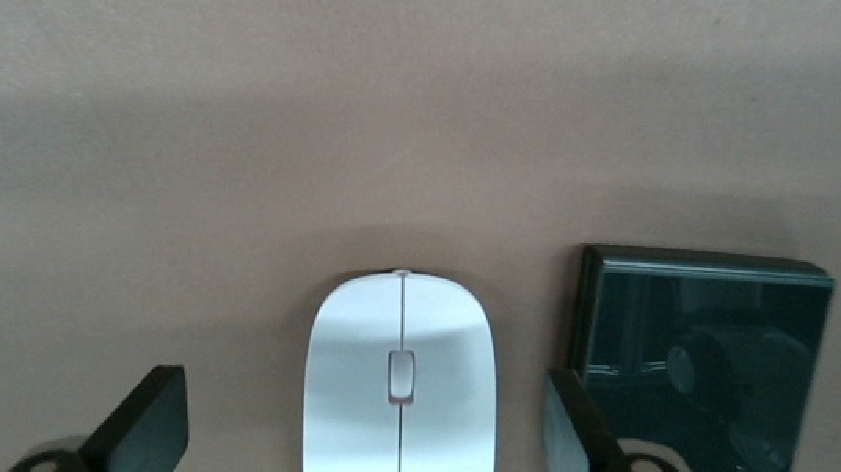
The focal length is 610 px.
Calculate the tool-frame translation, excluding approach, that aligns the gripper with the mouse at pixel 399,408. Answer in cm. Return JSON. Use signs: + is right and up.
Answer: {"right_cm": 0.9, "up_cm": -0.3}
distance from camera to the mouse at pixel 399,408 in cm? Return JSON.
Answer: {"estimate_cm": 16.8}
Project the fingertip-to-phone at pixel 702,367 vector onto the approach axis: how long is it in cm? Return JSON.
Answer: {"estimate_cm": 1.6}
